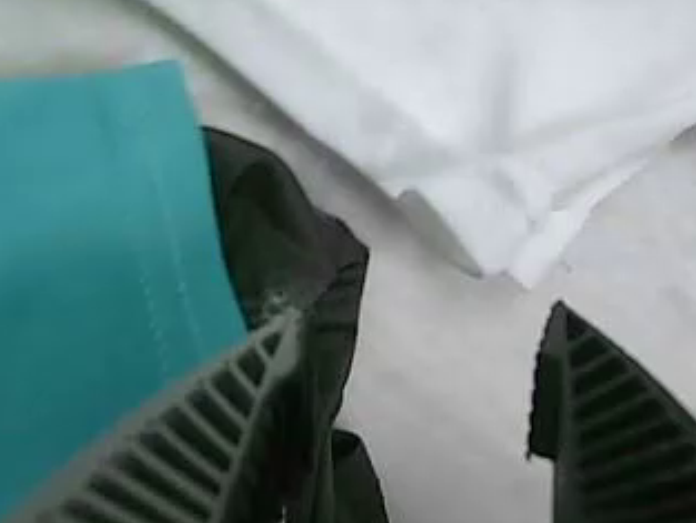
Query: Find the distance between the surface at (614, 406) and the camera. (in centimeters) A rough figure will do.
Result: 11 centimeters
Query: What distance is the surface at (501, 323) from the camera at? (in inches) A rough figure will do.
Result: 9 inches
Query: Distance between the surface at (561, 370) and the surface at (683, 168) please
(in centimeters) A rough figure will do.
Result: 10 centimeters
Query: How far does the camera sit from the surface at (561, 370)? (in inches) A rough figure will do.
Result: 5 inches
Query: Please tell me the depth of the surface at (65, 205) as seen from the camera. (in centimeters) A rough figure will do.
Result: 16 centimeters
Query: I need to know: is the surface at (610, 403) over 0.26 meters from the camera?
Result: no
